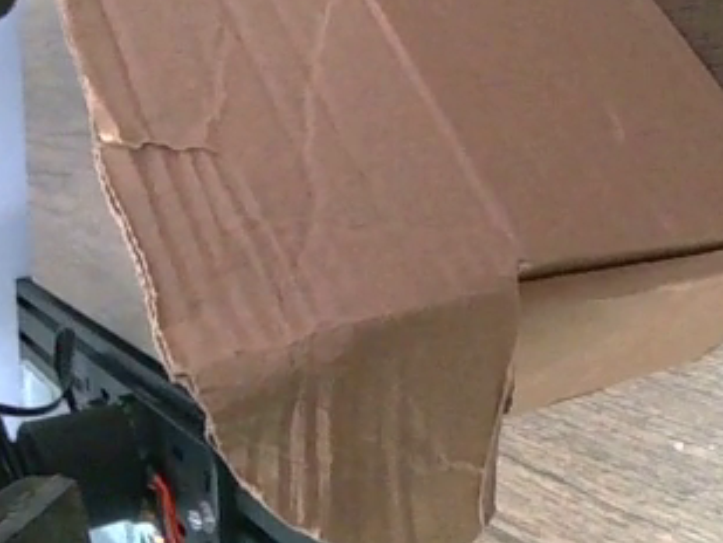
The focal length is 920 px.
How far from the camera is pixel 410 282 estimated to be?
122 millimetres

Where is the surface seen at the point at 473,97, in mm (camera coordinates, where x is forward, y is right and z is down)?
(150, 19, -29)

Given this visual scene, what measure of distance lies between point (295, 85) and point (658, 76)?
0.293 feet

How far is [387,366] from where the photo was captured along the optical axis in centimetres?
12.0

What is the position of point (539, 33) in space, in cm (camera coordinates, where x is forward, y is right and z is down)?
(17.3, 3.5, -4.6)

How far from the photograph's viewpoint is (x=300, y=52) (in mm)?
142

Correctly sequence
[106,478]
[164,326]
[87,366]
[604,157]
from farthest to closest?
[87,366] → [106,478] → [604,157] → [164,326]

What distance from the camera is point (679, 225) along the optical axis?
0.155 m

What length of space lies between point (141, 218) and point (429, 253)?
1.51 inches

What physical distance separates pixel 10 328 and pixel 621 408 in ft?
2.132

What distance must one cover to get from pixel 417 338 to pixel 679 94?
3.90 inches

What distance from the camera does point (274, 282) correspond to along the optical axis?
0.116 m

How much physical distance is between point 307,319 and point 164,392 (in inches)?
15.77

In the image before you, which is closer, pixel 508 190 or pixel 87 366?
pixel 508 190

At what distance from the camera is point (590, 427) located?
24.6cm

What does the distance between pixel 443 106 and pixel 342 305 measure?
44 millimetres

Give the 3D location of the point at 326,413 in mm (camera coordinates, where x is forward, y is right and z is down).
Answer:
(117, -4, 18)

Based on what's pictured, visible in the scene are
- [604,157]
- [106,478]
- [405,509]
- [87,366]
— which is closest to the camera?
[405,509]

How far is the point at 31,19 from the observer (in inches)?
25.75

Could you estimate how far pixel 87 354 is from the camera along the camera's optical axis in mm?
590

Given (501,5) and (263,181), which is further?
(501,5)

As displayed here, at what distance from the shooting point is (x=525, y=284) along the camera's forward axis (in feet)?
0.426

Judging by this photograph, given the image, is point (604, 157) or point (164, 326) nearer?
point (164, 326)
